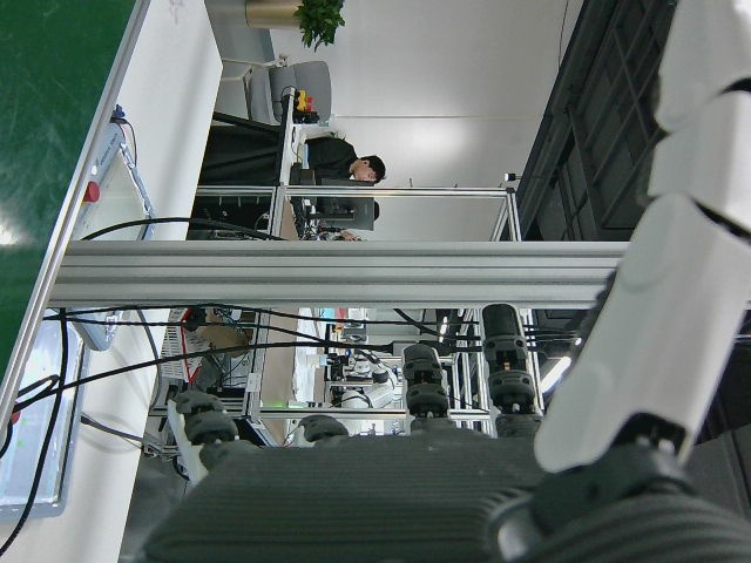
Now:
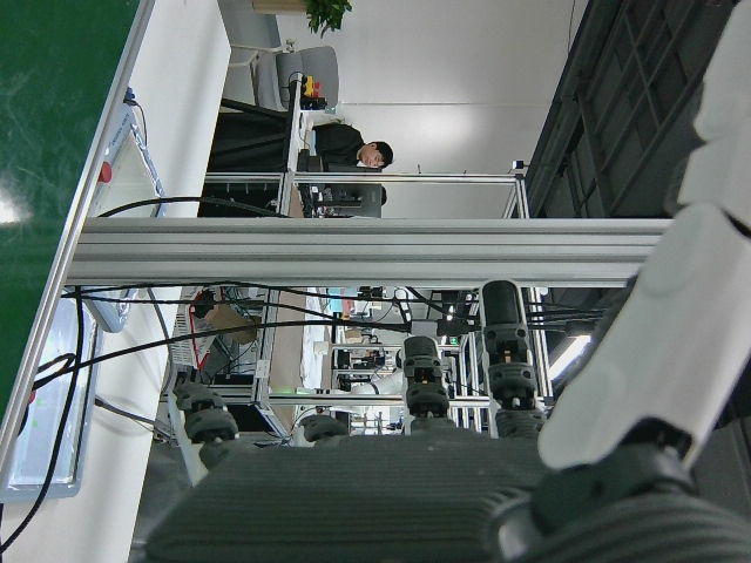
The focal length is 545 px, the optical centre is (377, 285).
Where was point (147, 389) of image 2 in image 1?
[135, 406]
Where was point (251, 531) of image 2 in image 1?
on the gripper
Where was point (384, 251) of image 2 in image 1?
[366, 274]
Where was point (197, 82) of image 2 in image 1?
[188, 99]
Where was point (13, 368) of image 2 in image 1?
out of view
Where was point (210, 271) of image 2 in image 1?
[194, 294]
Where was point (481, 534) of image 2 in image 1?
on the gripper
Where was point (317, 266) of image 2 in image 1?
[300, 289]
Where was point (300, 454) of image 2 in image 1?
on the gripper
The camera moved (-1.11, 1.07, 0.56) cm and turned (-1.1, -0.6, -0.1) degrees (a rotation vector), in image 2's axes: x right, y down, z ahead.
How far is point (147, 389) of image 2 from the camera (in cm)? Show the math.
Match in image 1: (135, 406)
Lens distortion: small
With the camera's turn undone = (135, 406) rotated by (1.1, 0.6, 0.1) degrees = (143, 394)
Parallax in y = 394 - 389 = 5 px, too small to triangulate
Depth ≈ 110.7 cm
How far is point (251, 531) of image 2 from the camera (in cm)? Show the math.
Match in image 1: it moves with the camera, so can't triangulate
Depth ≈ 8.9 cm
